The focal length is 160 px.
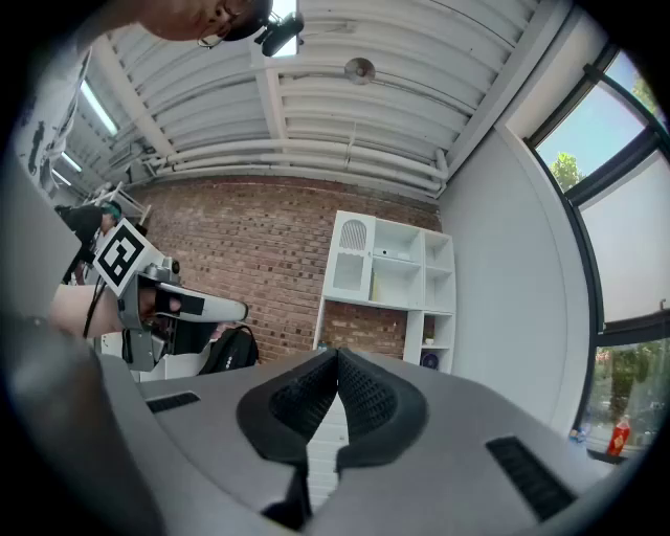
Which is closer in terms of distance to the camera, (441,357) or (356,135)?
(441,357)

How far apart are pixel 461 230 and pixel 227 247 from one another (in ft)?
7.546

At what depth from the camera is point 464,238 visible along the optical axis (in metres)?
1.167

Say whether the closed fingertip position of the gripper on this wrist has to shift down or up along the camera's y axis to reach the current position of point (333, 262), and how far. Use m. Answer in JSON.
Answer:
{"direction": "up", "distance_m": 0.101}

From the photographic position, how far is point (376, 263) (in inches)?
49.16

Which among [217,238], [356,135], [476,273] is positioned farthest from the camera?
[217,238]

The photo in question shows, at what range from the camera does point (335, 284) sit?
108.1cm

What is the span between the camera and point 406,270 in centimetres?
128.8

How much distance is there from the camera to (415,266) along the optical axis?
3.868ft

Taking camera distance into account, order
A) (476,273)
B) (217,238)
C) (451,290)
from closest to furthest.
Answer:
(476,273) → (451,290) → (217,238)

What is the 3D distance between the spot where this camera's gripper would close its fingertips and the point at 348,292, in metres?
0.962

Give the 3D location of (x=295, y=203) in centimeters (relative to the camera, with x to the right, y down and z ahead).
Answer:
(-45.5, -72.1, 163.3)

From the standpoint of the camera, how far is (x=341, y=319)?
134.0 centimetres

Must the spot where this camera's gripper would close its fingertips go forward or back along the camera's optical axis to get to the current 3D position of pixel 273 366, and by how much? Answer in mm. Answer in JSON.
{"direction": "back", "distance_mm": 28}

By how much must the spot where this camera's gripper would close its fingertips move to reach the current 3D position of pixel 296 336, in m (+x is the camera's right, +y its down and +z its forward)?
(-0.342, 0.531, 1.176)

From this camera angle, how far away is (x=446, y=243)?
4.205 feet

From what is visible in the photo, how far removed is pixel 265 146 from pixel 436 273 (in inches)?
81.66

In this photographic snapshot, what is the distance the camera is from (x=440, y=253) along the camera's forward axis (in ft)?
4.418

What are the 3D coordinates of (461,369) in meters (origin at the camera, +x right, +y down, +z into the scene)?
(0.931, 0.752, 0.886)

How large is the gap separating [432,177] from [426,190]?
0.586ft

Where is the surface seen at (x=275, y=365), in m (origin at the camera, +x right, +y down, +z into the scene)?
(-0.036, 0.056, 0.080)

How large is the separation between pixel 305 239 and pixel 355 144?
114.0 centimetres

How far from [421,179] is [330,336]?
5.907 feet

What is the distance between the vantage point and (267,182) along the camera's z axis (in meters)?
1.706

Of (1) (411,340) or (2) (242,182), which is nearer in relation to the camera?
(1) (411,340)

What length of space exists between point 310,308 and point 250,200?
140.5cm
